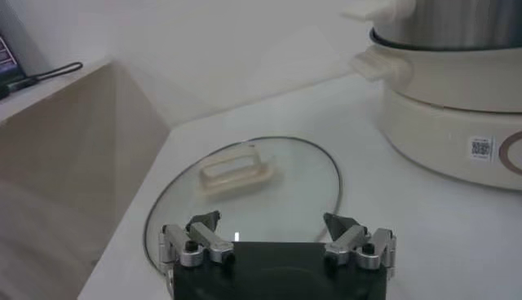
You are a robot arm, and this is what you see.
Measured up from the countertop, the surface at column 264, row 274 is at 14.1 centimeters.
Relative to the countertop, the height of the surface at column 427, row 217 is 0.0 centimeters.
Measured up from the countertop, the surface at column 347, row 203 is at 0.0 centimeters.
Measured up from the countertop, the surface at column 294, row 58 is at 6.9 centimeters.
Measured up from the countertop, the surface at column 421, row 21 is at 17.2 centimeters.
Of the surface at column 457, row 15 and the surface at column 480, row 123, the surface at column 480, row 123 is lower.
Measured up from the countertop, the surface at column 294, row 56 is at 7.3 centimeters.
